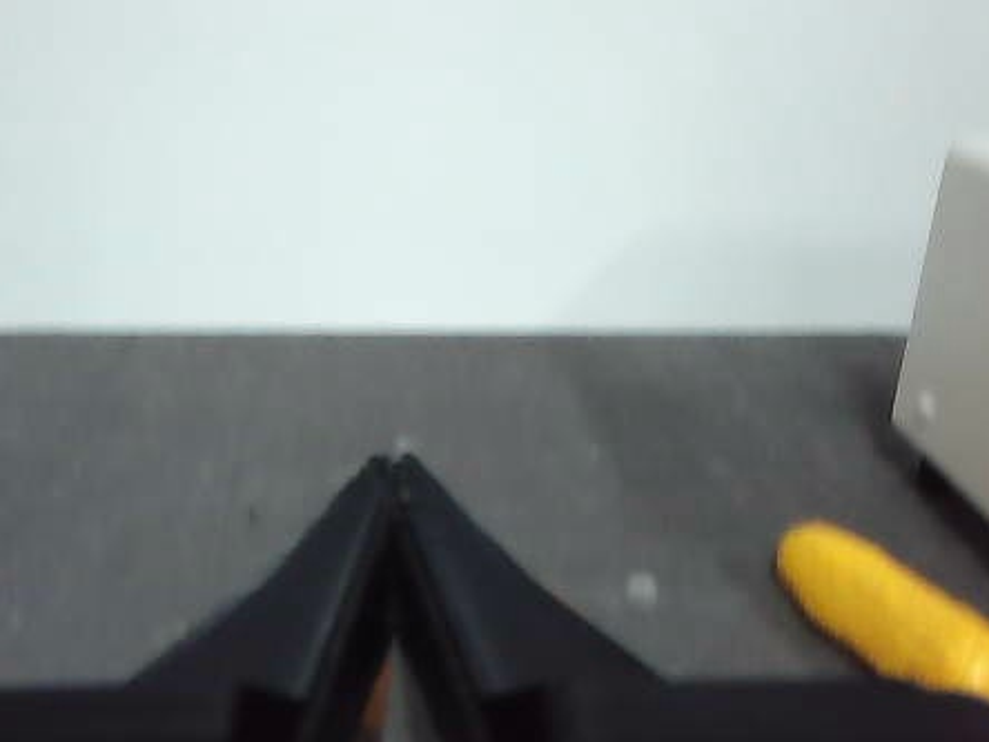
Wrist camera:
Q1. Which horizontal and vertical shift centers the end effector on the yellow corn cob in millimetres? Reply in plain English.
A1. To center the yellow corn cob on the tool axis, the gripper moves 219 millimetres right and 219 millimetres down.

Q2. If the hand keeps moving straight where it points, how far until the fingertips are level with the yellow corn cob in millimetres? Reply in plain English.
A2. Moving straight along its axis, the tool tip reaches the level of the yellow corn cob after 251 millimetres.

